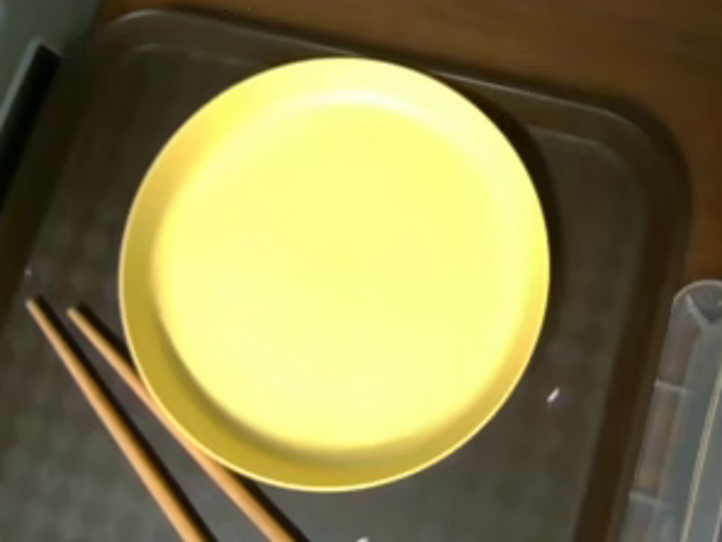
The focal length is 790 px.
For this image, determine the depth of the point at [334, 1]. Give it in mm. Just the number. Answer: 380
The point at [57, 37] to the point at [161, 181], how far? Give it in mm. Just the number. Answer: 94
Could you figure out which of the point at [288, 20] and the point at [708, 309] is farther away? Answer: point at [288, 20]
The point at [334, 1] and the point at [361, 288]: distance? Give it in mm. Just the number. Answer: 144
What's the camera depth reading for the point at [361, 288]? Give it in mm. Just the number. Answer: 350
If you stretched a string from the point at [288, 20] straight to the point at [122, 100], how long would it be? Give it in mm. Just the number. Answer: 90
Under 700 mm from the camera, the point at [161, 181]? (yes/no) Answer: yes
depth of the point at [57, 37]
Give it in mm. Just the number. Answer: 375
